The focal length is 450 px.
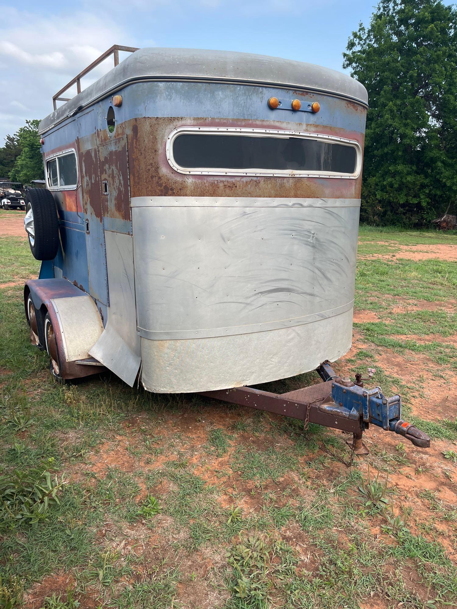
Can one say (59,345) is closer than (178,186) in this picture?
No

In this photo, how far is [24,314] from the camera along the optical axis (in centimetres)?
709

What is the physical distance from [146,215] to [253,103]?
109 cm

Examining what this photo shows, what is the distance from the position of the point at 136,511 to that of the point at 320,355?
197cm

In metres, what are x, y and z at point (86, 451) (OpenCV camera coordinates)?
(-1.11, 1.14, 3.53)

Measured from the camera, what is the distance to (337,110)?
359 cm

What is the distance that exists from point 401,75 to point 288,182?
26.1 m

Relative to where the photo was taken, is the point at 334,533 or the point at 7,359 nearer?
the point at 334,533

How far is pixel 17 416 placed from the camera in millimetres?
3936

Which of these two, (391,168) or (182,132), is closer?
(182,132)

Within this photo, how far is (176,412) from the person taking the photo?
414 cm

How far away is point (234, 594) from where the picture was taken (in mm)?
2322

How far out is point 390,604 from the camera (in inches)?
90.0

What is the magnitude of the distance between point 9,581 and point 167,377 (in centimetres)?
154

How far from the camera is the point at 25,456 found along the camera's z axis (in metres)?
3.40

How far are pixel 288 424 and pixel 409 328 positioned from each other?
3.70 m

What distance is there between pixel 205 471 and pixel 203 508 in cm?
40

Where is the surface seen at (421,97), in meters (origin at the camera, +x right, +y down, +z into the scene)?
(10.37, -11.14, 24.36)

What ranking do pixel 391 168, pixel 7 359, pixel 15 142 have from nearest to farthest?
pixel 7 359 → pixel 391 168 → pixel 15 142

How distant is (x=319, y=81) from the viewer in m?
3.40

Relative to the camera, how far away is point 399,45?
25.0 meters

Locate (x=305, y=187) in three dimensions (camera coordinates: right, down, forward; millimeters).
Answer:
(592, -905, 3504)

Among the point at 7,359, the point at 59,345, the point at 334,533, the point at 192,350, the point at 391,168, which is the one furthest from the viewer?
the point at 391,168
